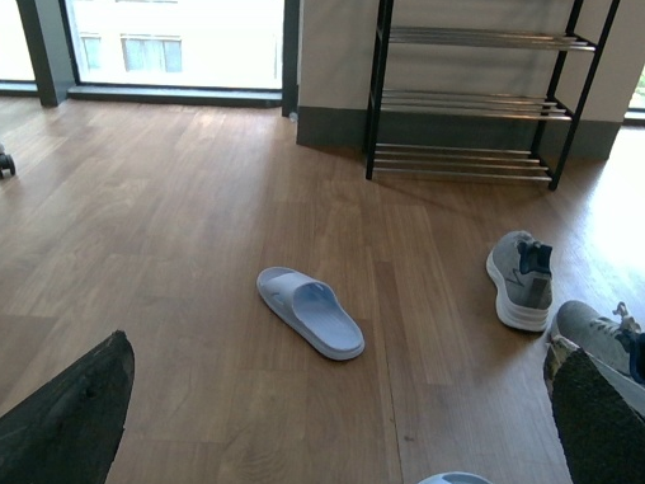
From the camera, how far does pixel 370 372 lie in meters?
0.76

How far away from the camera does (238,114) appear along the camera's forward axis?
1.71 metres

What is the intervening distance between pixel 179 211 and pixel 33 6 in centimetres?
110.9

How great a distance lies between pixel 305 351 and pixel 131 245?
0.46 meters

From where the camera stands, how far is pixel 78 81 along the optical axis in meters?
1.90

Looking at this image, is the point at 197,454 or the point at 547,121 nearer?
the point at 197,454

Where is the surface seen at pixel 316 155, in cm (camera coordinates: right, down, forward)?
(-1.8, -24.4, 144.0)

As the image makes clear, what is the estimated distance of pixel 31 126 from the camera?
1575mm

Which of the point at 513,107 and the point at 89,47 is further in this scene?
the point at 89,47

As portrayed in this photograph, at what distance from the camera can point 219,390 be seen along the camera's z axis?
0.71 meters

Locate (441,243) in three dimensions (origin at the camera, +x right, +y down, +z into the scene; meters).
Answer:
(0.248, 0.003, 1.083)

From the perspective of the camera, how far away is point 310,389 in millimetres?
730

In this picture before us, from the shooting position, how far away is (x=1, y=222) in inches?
41.97

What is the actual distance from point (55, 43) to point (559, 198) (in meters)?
1.73

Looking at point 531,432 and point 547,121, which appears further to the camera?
point 547,121

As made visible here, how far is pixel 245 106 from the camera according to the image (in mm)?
1797

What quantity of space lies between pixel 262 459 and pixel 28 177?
1.03 m
